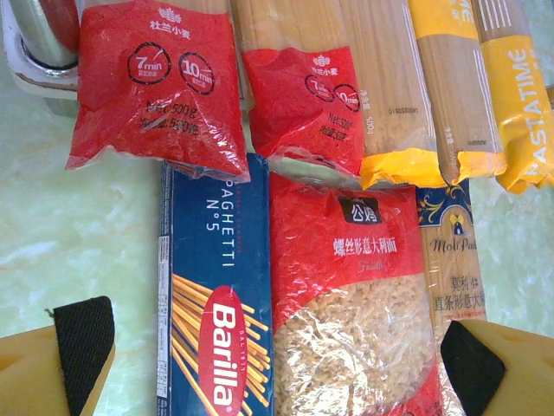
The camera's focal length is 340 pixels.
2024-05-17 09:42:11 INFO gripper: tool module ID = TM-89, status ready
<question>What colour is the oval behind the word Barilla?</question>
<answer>Red</answer>
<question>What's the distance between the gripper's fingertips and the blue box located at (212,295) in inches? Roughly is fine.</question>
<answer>5 in</answer>
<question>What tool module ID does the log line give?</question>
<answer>The tool module ID is TM-89.</answer>
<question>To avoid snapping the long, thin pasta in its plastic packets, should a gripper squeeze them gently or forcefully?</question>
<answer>Gently</answer>
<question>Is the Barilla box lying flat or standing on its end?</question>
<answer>Lying flat</answer>
